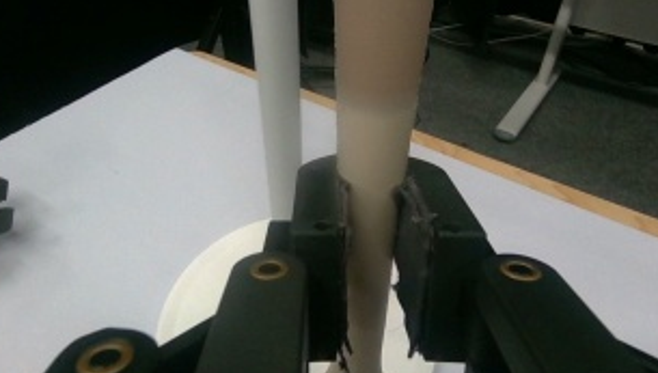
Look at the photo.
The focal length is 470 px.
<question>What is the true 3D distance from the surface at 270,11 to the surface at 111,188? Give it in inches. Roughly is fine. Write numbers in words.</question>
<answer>fourteen inches</answer>
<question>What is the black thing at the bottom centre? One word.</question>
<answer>Gripper</answer>
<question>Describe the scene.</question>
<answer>A black robotic gripper has its jaws around an upright tan and cream cylindrical object above a white table with a wooden edge. Another pale upright pole and a round, pale plate-like object are behind it. Beyond the table there is a dark carpeted floor and a light-coloured furniture leg.</answer>
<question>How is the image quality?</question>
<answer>Dim and slightly blurry</answer>
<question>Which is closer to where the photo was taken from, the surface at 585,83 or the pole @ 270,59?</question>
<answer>the pole @ 270,59</answer>
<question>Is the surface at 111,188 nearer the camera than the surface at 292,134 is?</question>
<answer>no</answer>
